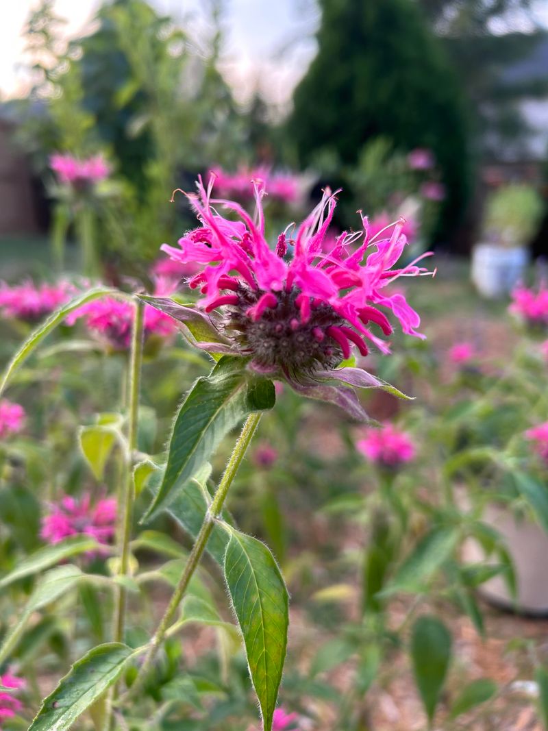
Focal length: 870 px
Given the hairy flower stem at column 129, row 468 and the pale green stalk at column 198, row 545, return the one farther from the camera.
the hairy flower stem
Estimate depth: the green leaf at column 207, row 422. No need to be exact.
around 183 millimeters
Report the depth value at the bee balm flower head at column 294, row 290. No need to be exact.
around 203 millimeters
